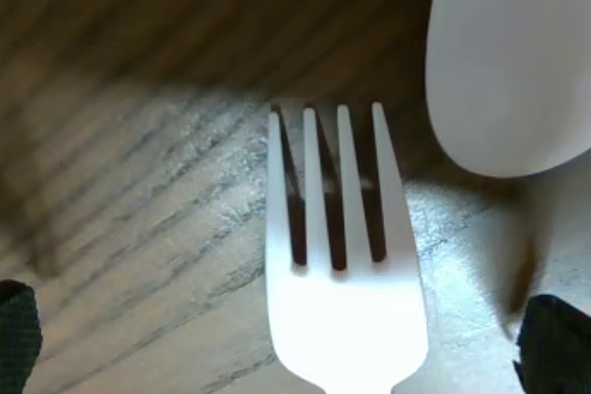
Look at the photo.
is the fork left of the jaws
no
